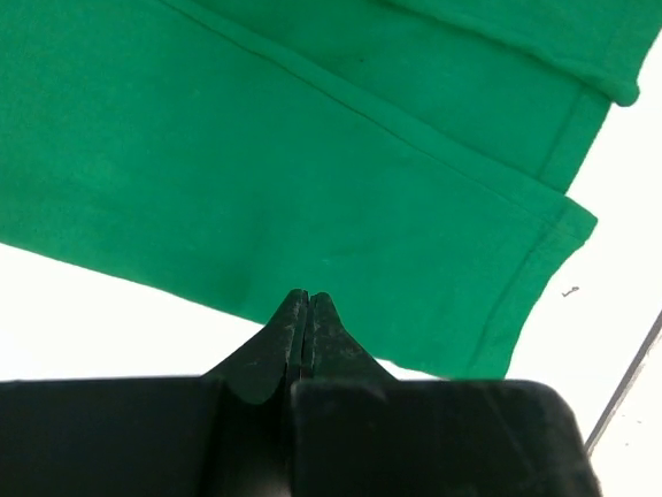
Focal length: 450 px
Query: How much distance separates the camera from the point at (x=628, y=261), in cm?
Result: The camera's distance to the point at (x=628, y=261) comes out to 26.0cm.
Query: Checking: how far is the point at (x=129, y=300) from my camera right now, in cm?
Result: Along the camera's viewing axis, the point at (x=129, y=300) is 19.3cm out.
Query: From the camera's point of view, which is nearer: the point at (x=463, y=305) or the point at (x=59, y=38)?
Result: Of the point at (x=59, y=38) and the point at (x=463, y=305), the one nearer the lens is the point at (x=59, y=38).
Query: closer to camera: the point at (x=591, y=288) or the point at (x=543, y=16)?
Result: Between the point at (x=591, y=288) and the point at (x=543, y=16), the one closer to the camera is the point at (x=543, y=16).
